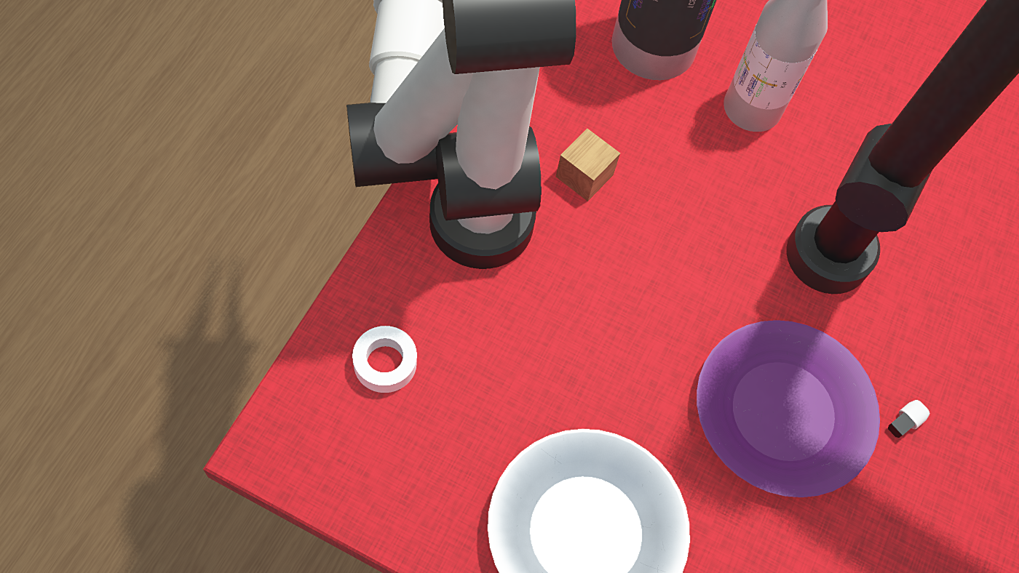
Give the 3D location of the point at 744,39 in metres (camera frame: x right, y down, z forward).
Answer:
(0.244, -0.257, 1.173)

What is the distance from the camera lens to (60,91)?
1.90 metres

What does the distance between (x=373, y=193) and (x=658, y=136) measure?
32.82 inches

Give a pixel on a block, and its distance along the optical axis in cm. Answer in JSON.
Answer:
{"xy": [587, 164], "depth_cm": 104.8}

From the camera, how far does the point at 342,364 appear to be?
0.99m

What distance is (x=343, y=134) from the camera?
6.250 feet

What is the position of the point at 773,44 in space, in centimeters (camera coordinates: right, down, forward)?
(23.6, -21.6, 100.9)

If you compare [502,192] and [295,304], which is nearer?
[502,192]

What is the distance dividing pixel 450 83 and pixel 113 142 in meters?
1.21

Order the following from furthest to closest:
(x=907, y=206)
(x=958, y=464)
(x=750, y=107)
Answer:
(x=750, y=107)
(x=958, y=464)
(x=907, y=206)

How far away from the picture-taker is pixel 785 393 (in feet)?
3.30

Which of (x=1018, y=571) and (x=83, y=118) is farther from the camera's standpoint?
(x=83, y=118)

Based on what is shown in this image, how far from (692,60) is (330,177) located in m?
0.87

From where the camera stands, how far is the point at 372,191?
6.112 ft

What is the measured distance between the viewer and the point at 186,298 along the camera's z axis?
69.23 inches

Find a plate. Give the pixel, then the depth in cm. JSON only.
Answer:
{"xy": [788, 409], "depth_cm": 100.0}

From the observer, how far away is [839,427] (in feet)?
3.26

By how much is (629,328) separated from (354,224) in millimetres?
897

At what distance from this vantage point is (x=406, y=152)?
966 millimetres
